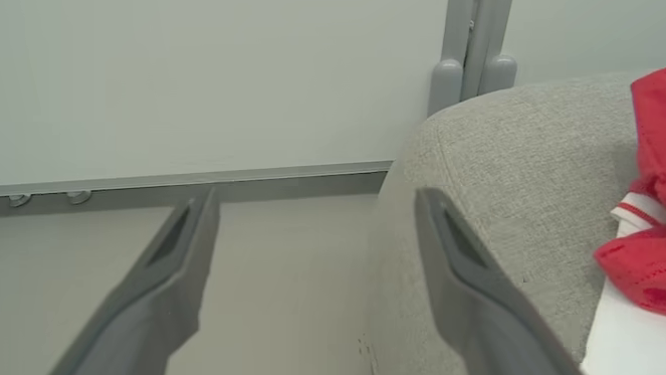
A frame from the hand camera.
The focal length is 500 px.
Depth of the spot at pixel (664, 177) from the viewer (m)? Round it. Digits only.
0.22
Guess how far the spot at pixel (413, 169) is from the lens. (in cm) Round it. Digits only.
36
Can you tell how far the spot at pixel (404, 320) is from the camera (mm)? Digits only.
321
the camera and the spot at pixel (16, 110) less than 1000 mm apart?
Yes.
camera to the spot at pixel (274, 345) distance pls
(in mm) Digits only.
587
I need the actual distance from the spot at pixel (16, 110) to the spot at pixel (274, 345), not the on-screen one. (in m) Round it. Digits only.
0.45
